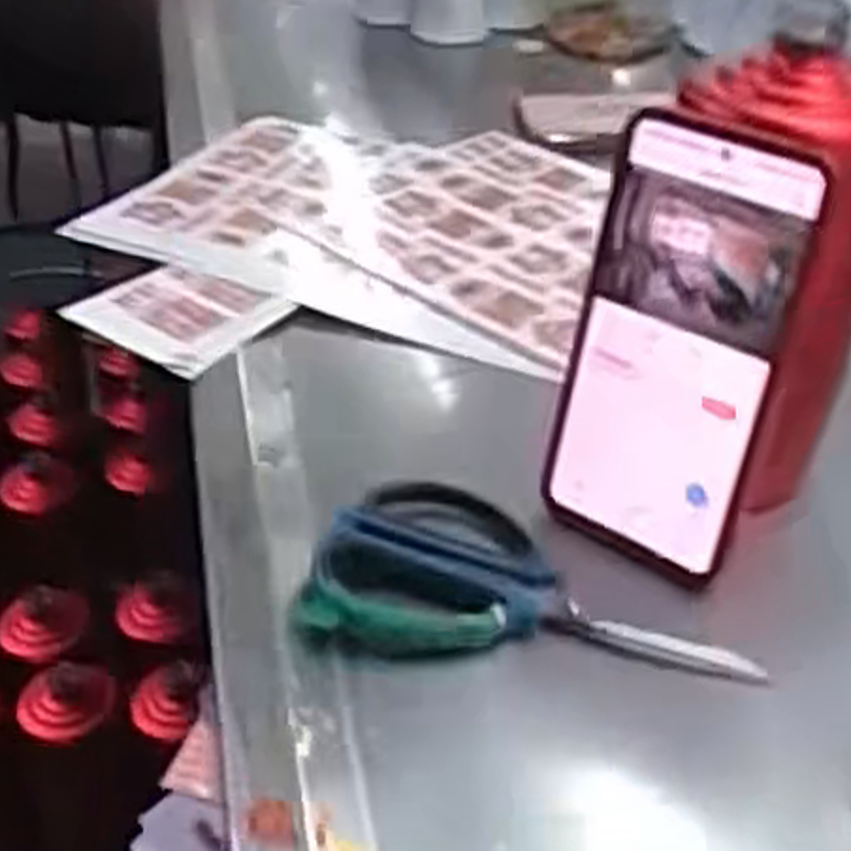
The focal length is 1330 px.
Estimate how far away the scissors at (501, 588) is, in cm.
49.7
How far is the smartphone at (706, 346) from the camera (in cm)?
49.6
